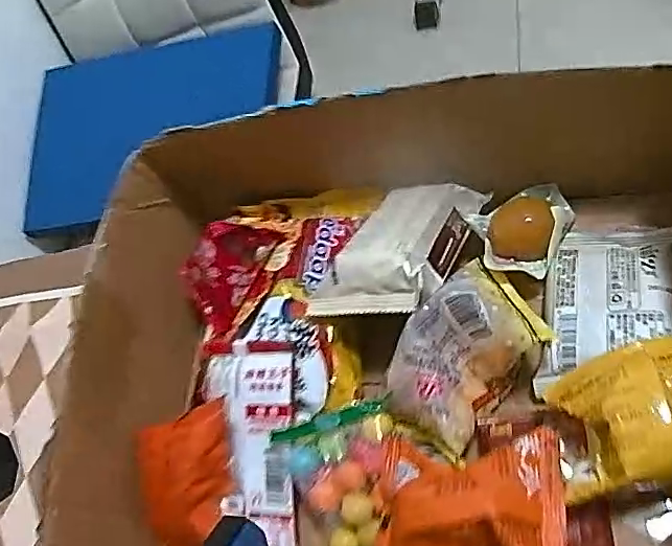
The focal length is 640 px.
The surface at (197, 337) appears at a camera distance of 17.5in.
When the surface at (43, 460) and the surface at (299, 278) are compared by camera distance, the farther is the surface at (43, 460).
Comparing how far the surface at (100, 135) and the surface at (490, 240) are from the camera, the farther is the surface at (100, 135).
